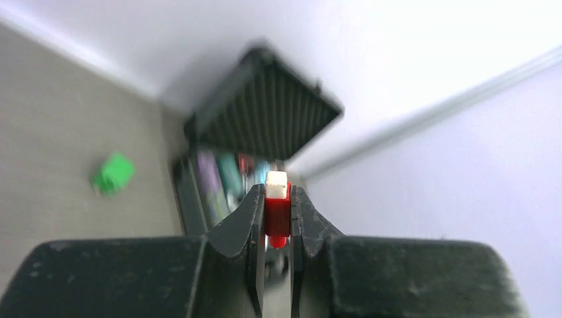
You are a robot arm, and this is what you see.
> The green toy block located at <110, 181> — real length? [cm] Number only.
5.5
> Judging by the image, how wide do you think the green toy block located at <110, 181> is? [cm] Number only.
3.7
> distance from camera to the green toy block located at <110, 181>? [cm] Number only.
37.2
